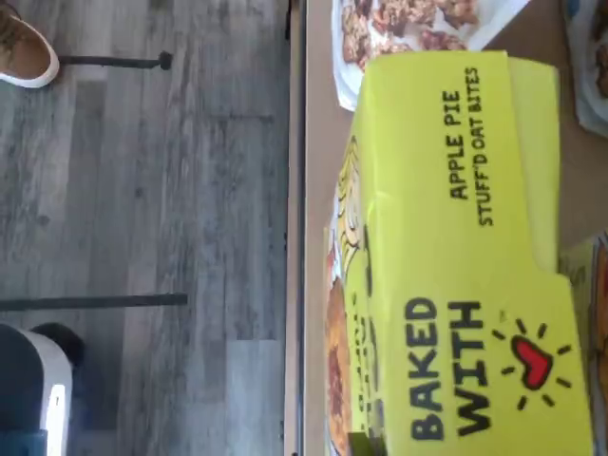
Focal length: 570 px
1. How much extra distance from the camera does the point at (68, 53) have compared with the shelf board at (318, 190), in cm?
81.9 centimeters
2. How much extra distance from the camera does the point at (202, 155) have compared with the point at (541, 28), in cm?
73.9 centimeters
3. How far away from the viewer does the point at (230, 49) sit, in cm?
113.9 centimeters
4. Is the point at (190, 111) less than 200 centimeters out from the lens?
Yes
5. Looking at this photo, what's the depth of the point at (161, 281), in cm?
100.4 centimeters
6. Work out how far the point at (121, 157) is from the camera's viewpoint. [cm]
106.3 centimeters
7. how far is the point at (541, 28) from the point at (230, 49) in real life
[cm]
89.2 centimeters
